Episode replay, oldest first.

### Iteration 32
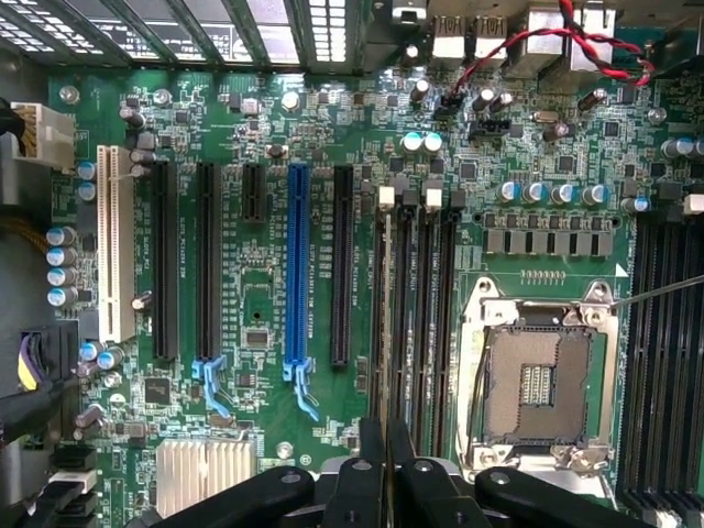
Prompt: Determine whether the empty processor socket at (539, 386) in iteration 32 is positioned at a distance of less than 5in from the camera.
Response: nope


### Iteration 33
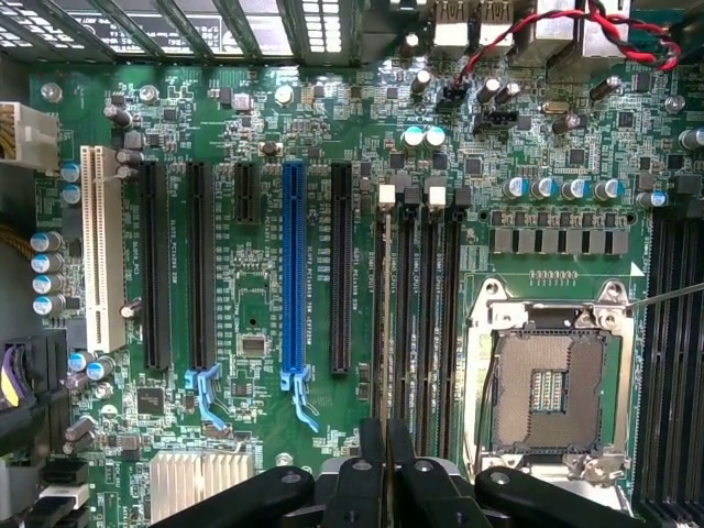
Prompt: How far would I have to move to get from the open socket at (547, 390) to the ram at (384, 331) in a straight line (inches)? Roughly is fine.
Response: 3in

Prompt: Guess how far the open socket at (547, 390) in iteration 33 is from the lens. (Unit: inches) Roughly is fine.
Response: 8in

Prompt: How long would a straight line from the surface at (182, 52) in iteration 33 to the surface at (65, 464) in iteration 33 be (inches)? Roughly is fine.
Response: 8in

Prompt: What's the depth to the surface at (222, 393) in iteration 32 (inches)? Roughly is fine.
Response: 8in

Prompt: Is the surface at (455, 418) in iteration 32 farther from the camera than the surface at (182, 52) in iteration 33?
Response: yep

